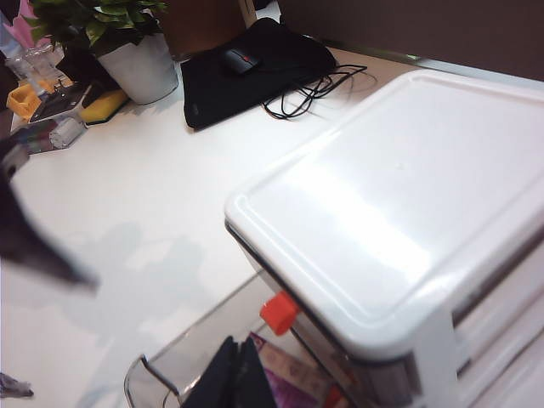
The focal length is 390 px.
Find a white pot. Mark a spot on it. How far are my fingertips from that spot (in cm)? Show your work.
Where the fingertips would meet: at (240, 353), depth ≈ 9.6 cm
White pot: at (142, 70), depth ≈ 81.7 cm
Forward = object depth - fingertip depth = 81.7 - 9.6 = 72.1 cm
Right of the fingertips ≈ -27.4 cm
Down from the fingertips ≈ -31.6 cm
Distance = sqrt(forward^2 + right^2 + down^2) = sqrt(72.1^2 + (-27.4)^2 + (-31.6)^2) = 83.4 cm
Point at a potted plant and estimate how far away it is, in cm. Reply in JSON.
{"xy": [120, 30], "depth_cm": 73.5}
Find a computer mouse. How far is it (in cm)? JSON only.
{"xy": [239, 59], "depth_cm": 76.0}
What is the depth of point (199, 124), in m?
0.678
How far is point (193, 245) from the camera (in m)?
0.460
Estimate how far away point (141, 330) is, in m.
0.390
